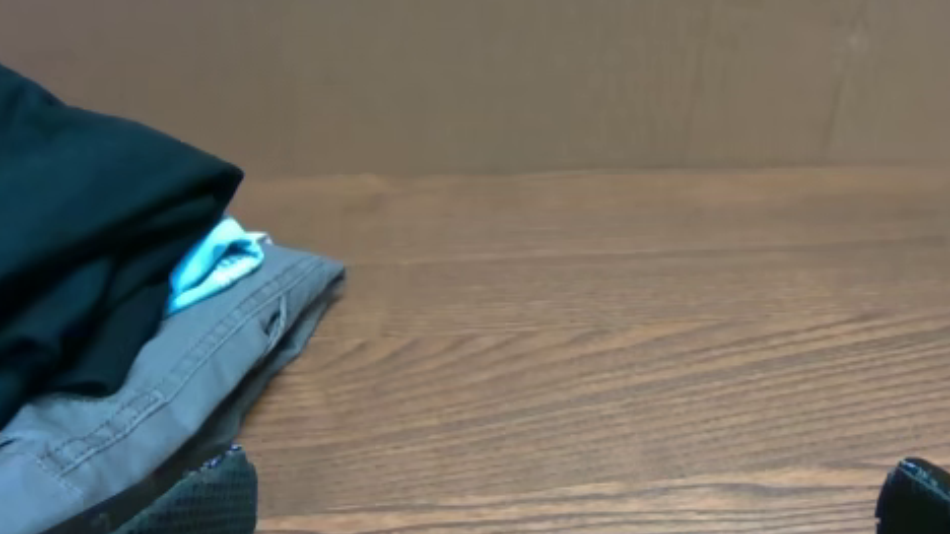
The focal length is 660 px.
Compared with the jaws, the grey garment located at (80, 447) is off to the left.
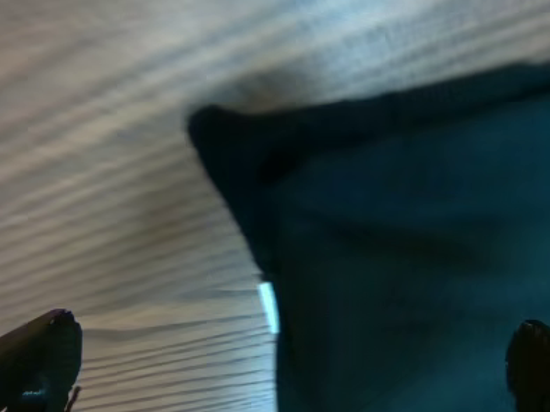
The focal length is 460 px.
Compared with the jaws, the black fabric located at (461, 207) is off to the right.
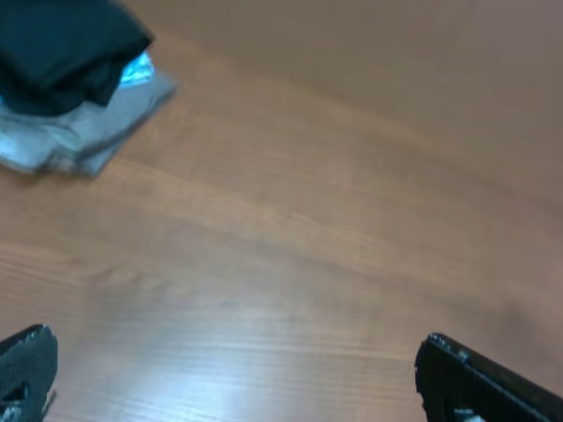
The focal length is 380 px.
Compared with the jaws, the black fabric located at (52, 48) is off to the left.
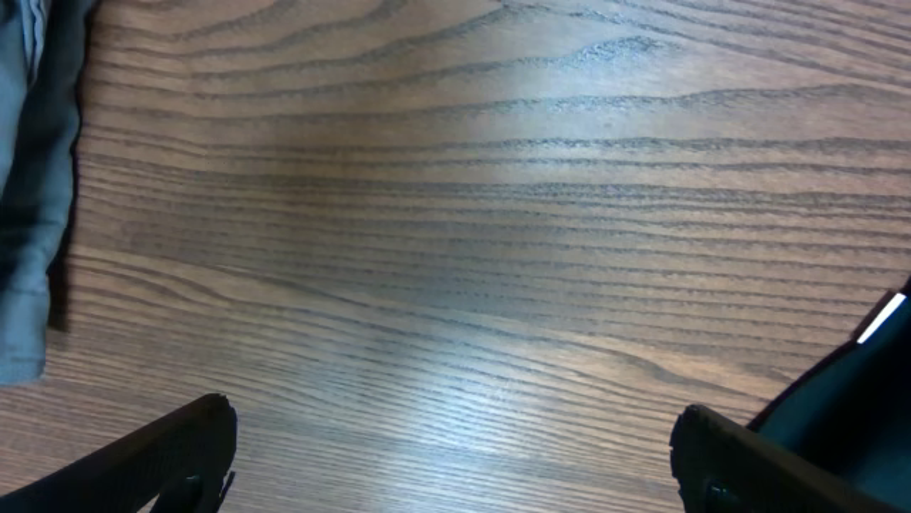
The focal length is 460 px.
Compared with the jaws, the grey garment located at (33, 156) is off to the left.
